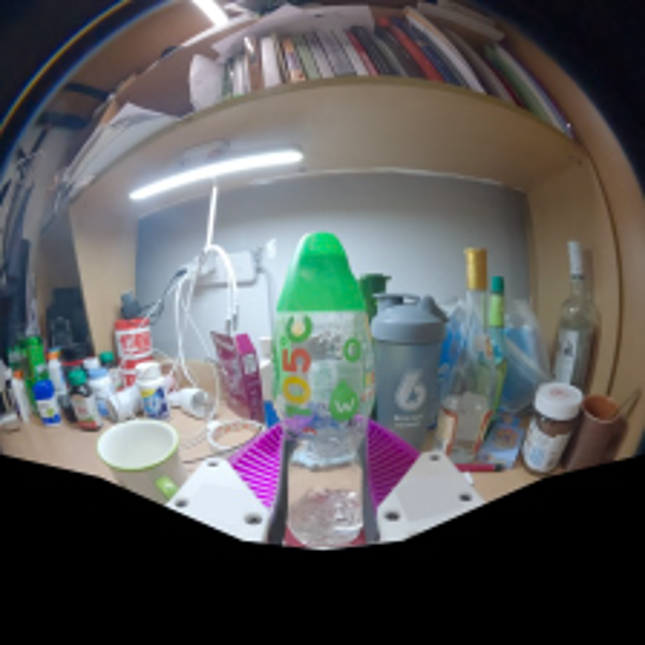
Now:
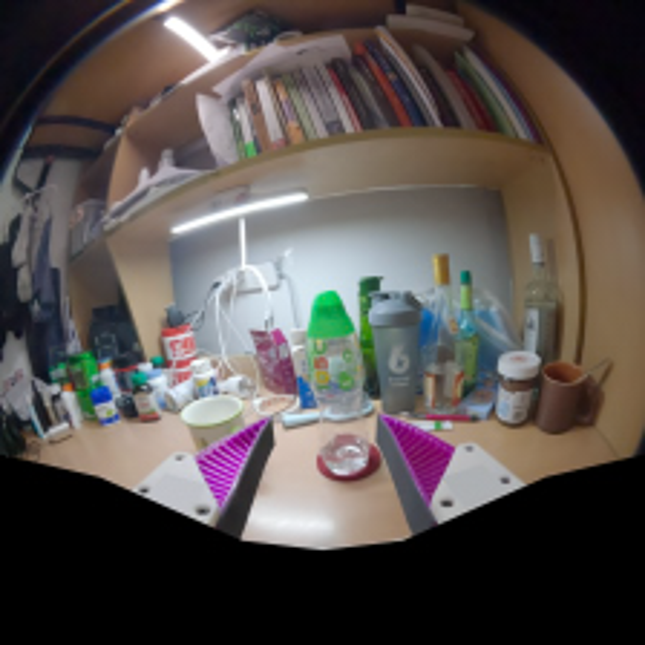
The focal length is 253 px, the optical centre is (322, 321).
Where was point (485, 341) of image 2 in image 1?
[512, 368]
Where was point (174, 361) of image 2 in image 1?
[123, 360]
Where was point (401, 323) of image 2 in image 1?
[419, 340]
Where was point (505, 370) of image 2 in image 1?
[544, 407]
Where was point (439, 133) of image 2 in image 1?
[482, 97]
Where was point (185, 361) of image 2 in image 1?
[136, 361]
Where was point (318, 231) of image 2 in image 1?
[309, 220]
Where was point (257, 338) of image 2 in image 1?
[220, 343]
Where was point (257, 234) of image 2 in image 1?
[237, 218]
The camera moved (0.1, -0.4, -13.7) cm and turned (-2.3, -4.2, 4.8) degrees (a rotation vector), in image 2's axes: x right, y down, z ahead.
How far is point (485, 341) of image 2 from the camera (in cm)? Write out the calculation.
Match in image 1: (512, 368)
Lens distortion: too large to triangulate
Depth by eye: about 42.1 cm
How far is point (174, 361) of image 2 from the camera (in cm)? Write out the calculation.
Match in image 1: (123, 360)
Lens distortion: too large to triangulate
Depth by eye: about 59.5 cm
